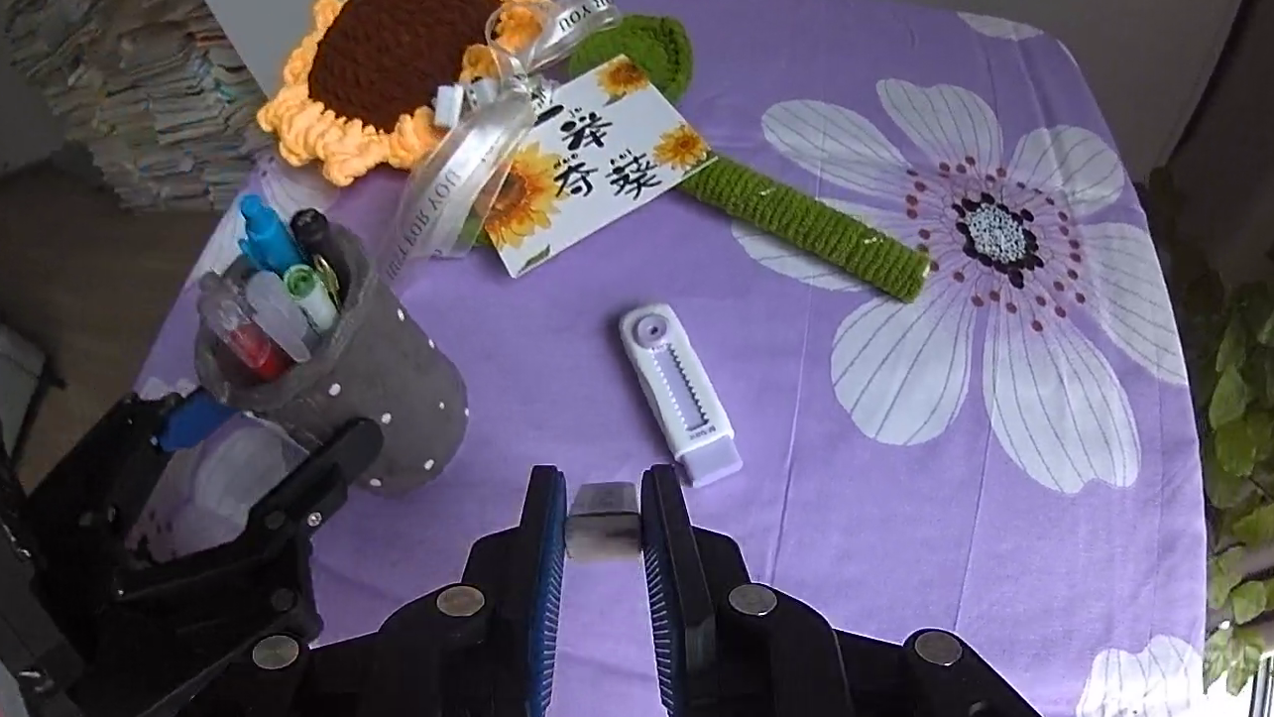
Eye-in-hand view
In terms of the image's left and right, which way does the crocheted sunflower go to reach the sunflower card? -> Right.
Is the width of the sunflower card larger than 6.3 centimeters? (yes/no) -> Yes.
